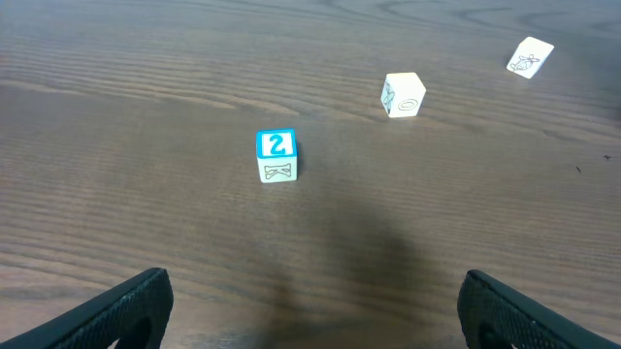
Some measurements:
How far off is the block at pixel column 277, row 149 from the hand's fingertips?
15.3 cm
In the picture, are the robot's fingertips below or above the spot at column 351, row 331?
above
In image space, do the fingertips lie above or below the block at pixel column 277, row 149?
below
